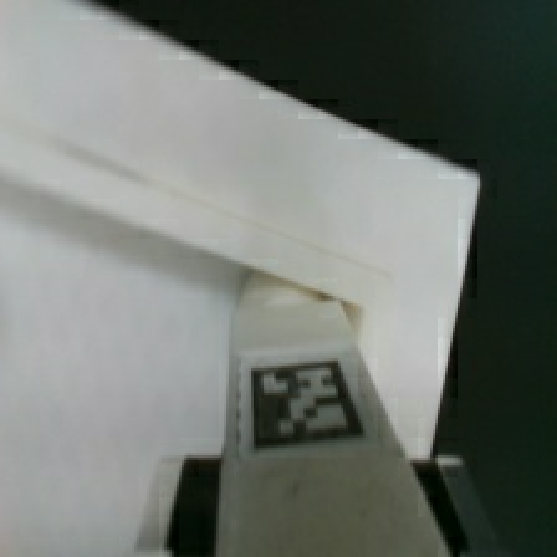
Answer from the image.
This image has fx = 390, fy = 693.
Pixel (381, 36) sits 13 cm from the camera.
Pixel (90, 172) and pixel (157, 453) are 7 cm apart.
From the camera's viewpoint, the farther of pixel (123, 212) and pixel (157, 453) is pixel (157, 453).
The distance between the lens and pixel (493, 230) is 14 cm.
